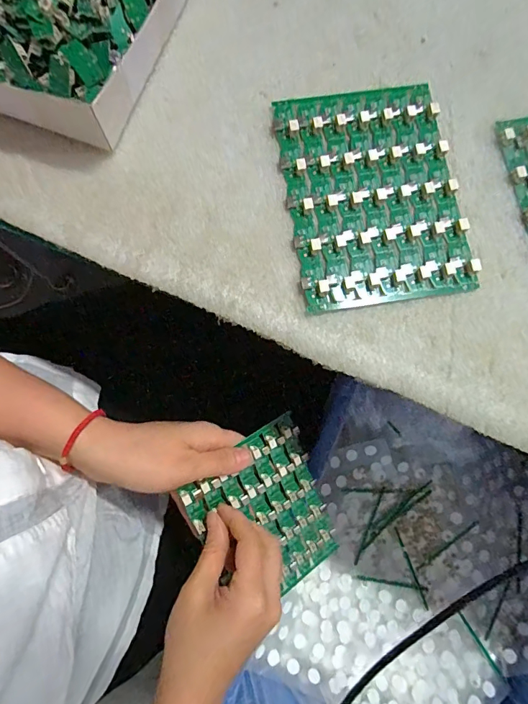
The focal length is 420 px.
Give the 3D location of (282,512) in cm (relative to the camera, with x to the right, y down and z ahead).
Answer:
(1.7, 14.6, 38.6)

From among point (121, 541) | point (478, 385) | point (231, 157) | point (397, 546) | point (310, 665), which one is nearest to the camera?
point (478, 385)

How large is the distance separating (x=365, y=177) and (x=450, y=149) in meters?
0.063

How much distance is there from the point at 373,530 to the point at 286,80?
0.560 metres

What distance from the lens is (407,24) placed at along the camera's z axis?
32.5 centimetres

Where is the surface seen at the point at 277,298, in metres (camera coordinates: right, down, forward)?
(0.009, -0.036, 0.285)

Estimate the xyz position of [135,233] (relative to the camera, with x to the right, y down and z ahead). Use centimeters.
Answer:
(-8.8, -8.1, 29.1)

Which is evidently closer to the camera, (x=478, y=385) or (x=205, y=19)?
(x=478, y=385)

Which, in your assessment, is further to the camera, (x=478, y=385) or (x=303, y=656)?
(x=303, y=656)

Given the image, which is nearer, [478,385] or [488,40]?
[478,385]

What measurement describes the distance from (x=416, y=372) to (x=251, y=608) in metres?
0.193

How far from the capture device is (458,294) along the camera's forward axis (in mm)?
283

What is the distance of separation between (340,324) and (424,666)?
54.8cm

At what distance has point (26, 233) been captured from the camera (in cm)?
29.0

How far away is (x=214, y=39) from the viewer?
1.049ft

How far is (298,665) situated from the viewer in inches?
21.13

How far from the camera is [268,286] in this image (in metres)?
0.286

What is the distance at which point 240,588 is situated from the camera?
292 mm

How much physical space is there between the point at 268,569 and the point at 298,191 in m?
0.269

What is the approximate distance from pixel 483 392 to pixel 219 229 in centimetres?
20.5

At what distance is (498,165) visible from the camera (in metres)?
0.303

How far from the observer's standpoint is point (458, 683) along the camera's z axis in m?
0.564

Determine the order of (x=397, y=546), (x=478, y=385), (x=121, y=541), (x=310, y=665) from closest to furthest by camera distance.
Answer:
1. (x=478, y=385)
2. (x=121, y=541)
3. (x=310, y=665)
4. (x=397, y=546)
